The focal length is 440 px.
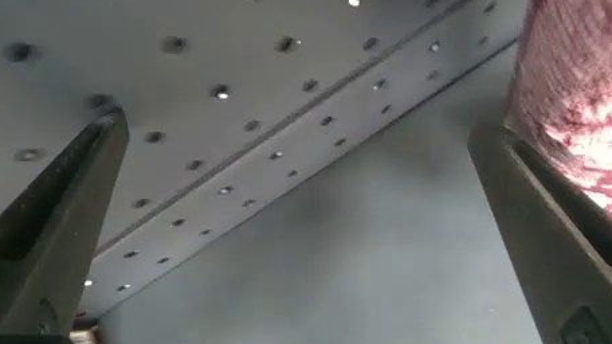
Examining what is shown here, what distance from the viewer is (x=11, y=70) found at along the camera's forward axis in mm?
87

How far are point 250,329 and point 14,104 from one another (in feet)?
0.47

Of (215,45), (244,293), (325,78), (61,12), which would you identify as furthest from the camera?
(244,293)

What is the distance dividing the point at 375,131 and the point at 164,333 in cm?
13.9

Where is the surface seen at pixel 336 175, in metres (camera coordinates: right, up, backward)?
(0.014, -0.001, -0.210)

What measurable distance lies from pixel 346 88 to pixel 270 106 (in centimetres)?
3.3

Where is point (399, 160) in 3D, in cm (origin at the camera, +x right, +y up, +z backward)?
(4.2, 0.5, -20.7)

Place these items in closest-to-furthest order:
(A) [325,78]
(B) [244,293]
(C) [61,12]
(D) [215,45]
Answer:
(C) [61,12] → (D) [215,45] → (A) [325,78] → (B) [244,293]

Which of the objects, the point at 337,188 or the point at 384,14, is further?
the point at 337,188

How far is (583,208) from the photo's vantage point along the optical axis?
0.10 metres

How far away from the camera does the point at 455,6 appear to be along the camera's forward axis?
16.0 centimetres

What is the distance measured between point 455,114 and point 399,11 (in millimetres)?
77

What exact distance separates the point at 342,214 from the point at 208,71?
0.11 m

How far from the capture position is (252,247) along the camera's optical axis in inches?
8.22

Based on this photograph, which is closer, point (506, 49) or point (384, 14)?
point (384, 14)

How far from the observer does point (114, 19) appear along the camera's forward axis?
9.1 centimetres

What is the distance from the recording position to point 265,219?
0.21m

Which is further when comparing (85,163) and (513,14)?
(513,14)

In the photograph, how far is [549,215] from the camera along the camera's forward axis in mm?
96

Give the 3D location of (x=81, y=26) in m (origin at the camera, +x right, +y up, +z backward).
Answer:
(-0.048, 0.031, -0.088)

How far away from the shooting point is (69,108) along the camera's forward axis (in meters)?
0.10

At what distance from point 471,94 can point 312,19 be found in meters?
0.11

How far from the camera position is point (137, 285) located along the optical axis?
211 mm
